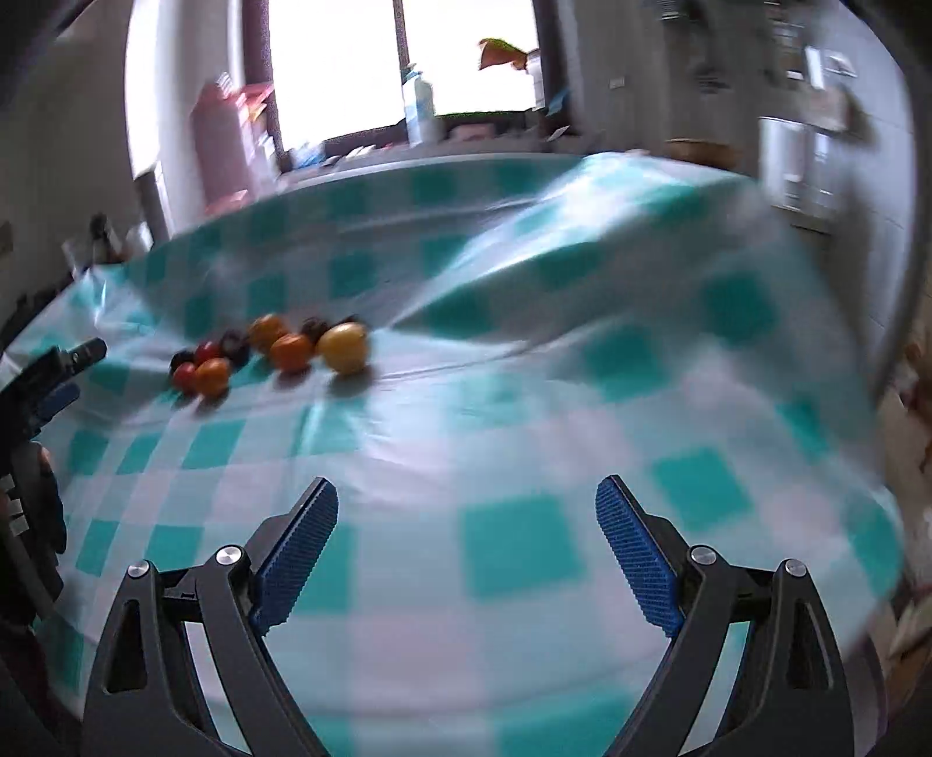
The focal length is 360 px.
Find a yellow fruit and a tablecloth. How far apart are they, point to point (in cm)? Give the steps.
Yellow fruit: pixel (344, 346), depth ≈ 28.5 cm
Tablecloth: pixel (524, 541), depth ≈ 16.7 cm
Gap in the image plane ≈ 17.2 cm
Depth gap = 28.5 − 16.7 = 11.8 cm
Straight-line distance = √(gap in the image plane² + depth gap²) = √(17.2² + 11.8²) = 20.9 cm
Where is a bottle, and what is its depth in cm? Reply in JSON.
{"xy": [420, 108], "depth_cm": 79.3}
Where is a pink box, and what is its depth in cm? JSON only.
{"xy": [228, 139], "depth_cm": 46.5}
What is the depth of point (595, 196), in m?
0.320
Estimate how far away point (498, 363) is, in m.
0.288
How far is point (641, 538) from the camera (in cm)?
7.8
